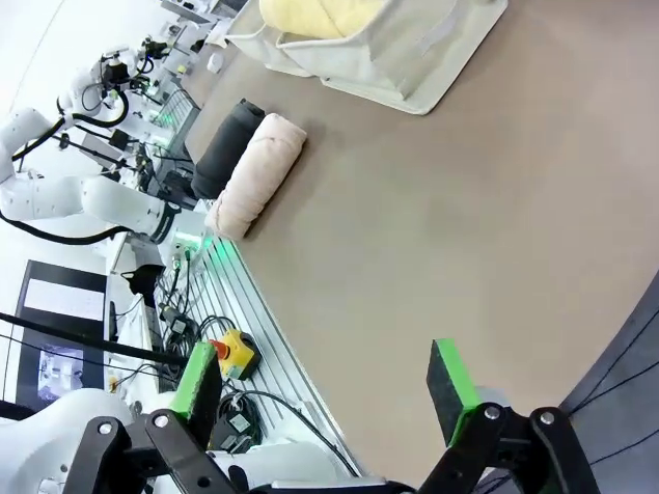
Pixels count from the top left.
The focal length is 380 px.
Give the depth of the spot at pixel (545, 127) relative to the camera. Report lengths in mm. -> 310 mm
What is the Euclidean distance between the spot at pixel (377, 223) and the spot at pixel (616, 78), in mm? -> 309 mm
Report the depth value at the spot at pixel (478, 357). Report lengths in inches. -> 11.6 in
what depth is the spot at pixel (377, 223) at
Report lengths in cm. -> 42.7 cm
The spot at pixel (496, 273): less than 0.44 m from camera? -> yes
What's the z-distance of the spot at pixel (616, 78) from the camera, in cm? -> 26.0 cm
